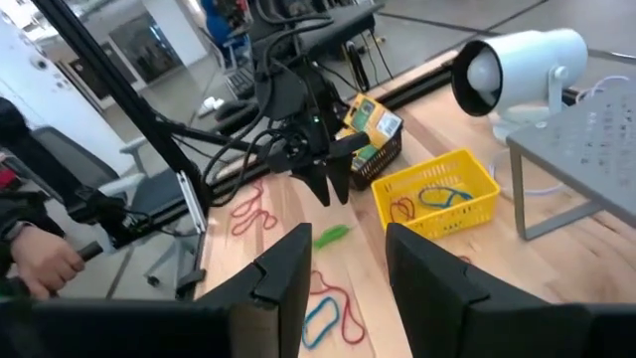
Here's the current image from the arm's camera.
the small yellow plastic bin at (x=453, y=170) distance (gripper tips) (m) = 0.44
